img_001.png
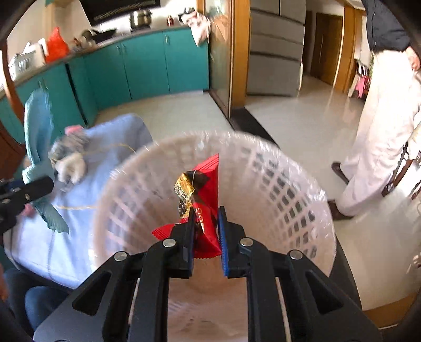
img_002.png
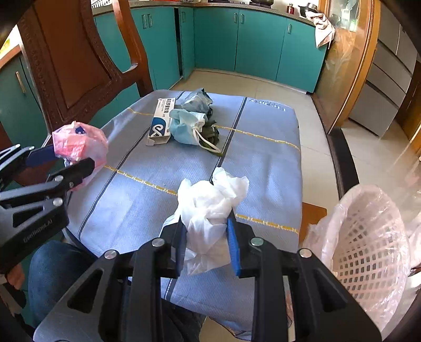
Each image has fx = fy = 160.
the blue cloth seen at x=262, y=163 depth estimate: 246 mm
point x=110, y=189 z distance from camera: 224 mm
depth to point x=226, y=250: 111 mm
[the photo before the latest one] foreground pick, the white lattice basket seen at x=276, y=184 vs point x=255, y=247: Point x=255, y=247
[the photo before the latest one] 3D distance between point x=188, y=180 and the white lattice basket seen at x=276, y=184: 172 mm
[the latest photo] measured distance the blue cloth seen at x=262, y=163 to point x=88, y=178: 236 mm
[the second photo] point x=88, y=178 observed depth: 123 mm
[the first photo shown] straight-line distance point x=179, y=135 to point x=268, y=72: 1656 mm
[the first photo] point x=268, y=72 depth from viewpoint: 1393 mm
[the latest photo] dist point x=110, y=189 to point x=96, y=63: 259 mm
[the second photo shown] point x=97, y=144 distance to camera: 131 mm
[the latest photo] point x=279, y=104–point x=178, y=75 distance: 1164 mm
